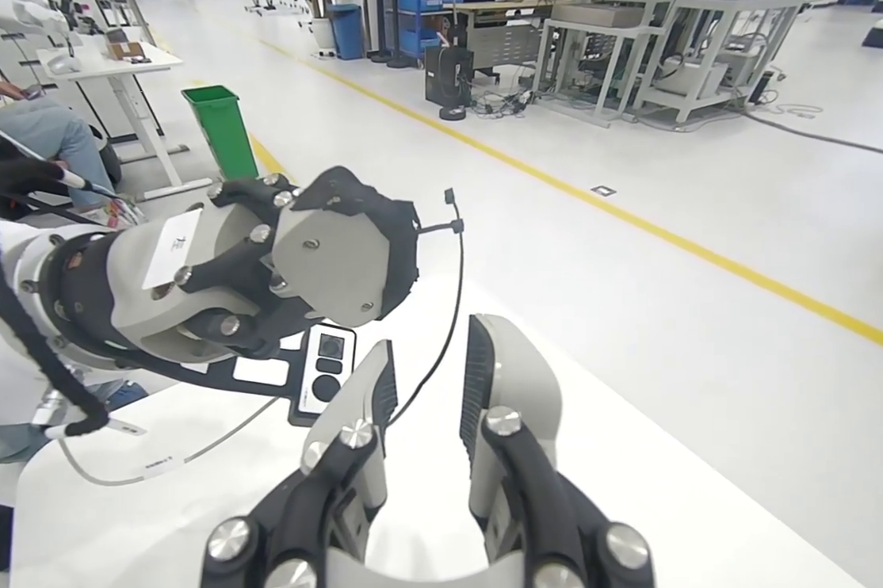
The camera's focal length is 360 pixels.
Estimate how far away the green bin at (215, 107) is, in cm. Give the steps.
Physical size ≈ 24.3 cm
Edge pixels: (206, 139), (243, 121)
Apparent size = √((243 - 206)² + (139 - 121)²) = 41 px
Depth = focal length × physical size / apparent size = 360 × 24.3 / 41 = 213.4 cm
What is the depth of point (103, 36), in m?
1.857
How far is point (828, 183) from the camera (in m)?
2.320
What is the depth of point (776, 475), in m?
1.060
